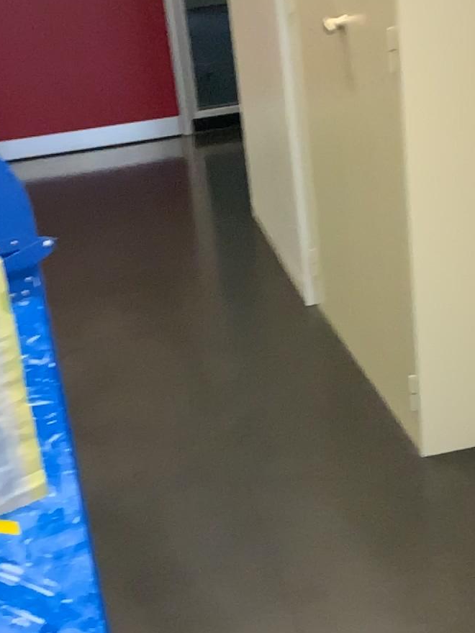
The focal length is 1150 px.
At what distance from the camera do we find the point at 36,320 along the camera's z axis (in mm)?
1824

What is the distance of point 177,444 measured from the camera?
2.88 metres

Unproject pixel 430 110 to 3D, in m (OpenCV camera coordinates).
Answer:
(0.40, -0.43, 2.38)

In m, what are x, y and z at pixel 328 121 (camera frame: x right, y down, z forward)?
(0.24, -0.53, 3.08)

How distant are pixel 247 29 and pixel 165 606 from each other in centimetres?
226

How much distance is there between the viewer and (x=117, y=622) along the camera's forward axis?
2.26m

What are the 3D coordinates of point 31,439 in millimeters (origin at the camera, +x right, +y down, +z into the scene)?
(-331, 197, 1859)

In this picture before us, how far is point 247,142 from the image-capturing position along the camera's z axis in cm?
421

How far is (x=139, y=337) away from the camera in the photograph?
3517 mm

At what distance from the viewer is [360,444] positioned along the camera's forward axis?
279 cm

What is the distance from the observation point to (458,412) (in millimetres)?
2680

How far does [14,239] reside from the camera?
1.76m

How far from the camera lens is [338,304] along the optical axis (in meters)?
3.29
